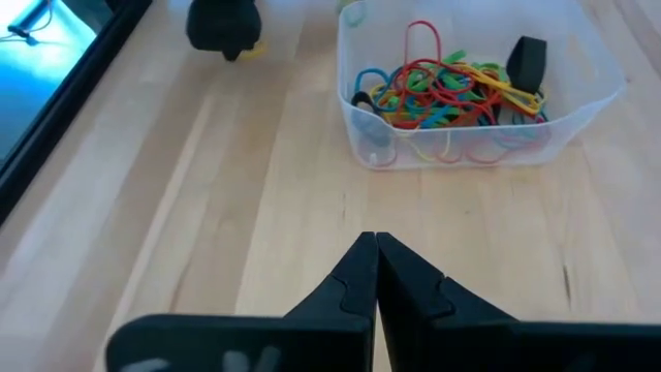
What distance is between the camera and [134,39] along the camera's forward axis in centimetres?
44.5

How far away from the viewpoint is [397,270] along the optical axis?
7.7 cm

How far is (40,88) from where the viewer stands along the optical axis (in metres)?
1.885

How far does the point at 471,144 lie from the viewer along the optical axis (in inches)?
10.34

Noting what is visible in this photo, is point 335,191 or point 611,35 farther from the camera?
point 611,35

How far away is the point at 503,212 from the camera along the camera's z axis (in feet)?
0.879

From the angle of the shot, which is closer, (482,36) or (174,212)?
(174,212)

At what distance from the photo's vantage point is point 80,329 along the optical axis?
0.248 metres

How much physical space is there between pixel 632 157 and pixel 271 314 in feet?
1.072

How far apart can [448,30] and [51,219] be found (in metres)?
0.462

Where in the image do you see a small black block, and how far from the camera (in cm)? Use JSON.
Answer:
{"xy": [527, 62], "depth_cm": 30.0}

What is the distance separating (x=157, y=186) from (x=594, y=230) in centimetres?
37.1

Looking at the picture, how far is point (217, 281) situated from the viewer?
10.17 inches

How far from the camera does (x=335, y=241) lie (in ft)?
0.879

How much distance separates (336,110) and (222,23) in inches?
5.47

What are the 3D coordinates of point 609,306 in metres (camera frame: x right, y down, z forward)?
(0.187, 0.079, 0.224)

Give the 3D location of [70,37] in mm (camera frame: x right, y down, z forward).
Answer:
(-1696, -981, 2136)

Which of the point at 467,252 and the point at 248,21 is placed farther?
the point at 248,21
